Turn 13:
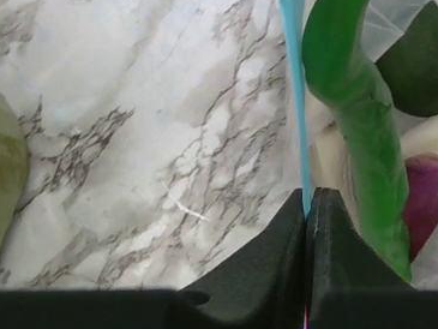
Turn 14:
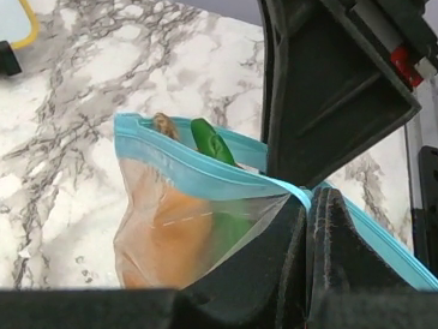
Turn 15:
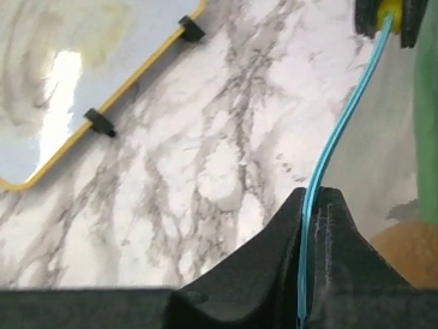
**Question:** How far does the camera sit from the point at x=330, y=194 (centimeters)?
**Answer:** Approximately 13.2 cm.

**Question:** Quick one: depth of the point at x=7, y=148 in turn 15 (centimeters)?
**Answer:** Approximately 59.1 cm.

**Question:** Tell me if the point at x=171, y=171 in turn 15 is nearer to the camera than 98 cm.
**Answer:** Yes.

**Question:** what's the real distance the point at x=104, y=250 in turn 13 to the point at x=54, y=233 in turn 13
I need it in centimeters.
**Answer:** Approximately 3.2 cm.

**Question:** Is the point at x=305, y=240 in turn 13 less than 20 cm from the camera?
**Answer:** Yes.

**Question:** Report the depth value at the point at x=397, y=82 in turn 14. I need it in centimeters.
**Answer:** Approximately 20.0 cm.

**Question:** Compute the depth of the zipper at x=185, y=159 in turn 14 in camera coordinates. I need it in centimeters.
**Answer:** Approximately 18.4 cm.

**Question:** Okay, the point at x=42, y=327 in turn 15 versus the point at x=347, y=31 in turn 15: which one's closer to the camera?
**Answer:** The point at x=42, y=327 in turn 15.

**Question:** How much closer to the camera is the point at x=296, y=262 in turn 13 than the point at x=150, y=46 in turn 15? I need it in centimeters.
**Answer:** 51.8 cm.

